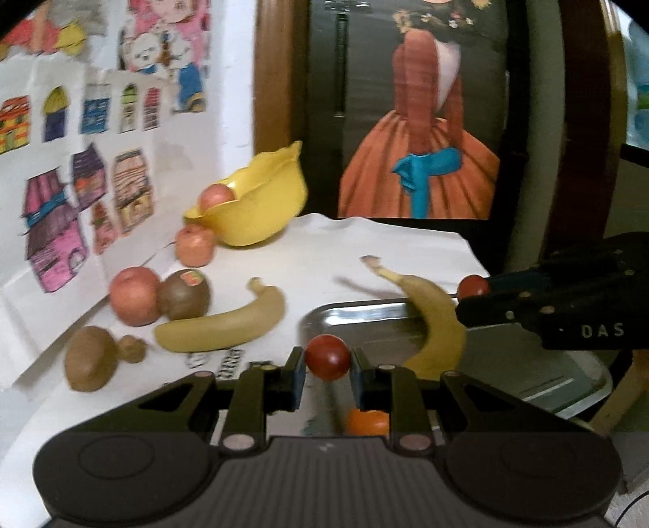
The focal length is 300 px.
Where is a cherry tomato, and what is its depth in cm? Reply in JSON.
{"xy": [327, 356], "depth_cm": 14.5}
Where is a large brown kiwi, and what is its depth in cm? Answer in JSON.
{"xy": [183, 297], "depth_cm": 27.7}
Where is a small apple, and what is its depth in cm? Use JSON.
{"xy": [134, 288], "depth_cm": 26.7}
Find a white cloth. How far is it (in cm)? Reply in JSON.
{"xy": [314, 265], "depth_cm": 43.6}
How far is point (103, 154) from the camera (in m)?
0.246
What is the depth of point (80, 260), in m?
0.234
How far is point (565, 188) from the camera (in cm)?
70.4
